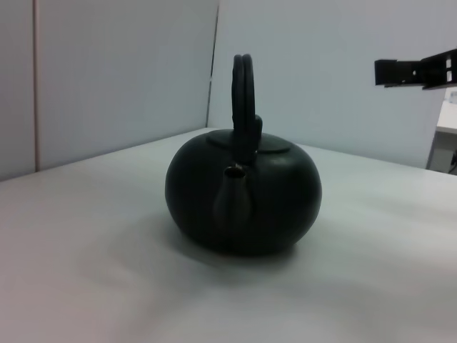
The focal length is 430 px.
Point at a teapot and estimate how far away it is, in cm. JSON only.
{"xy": [243, 189], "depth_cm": 27.6}
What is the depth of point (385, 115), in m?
0.723
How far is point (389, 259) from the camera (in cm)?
38.0
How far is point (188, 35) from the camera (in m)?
0.724
